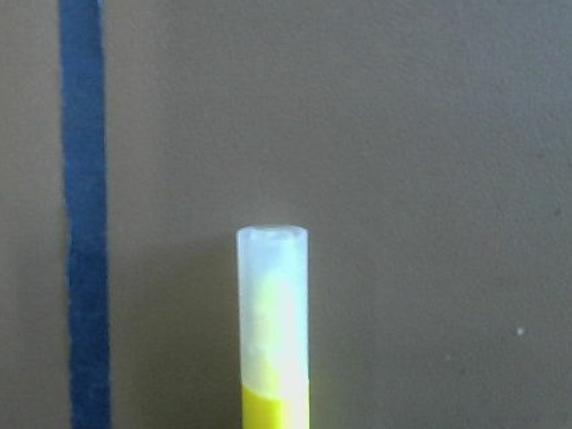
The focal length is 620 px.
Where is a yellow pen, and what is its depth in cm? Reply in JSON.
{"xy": [274, 364], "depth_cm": 13.8}
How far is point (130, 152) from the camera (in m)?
0.143
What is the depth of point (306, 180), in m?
0.143
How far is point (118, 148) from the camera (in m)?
0.143
